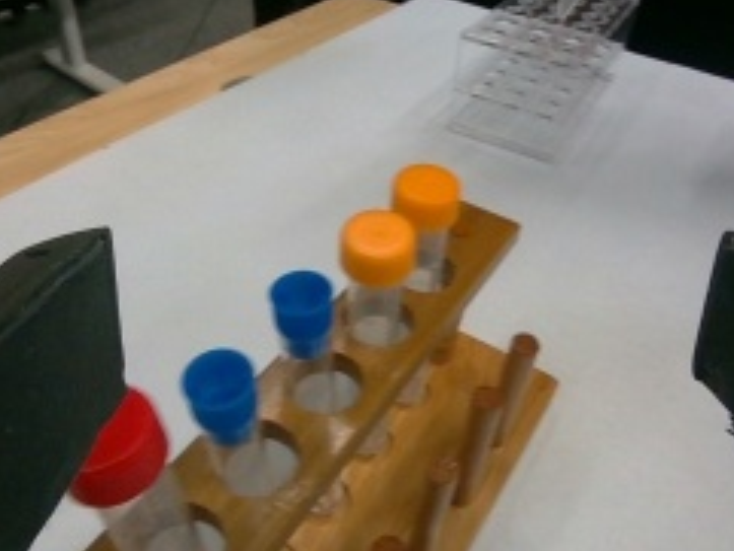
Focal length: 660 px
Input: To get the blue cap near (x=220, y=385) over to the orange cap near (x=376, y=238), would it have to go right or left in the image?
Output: Right
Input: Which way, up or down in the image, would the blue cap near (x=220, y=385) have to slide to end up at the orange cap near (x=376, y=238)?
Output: Up
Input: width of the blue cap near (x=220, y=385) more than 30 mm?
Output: No
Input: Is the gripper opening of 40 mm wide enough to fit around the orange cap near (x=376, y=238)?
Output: Yes
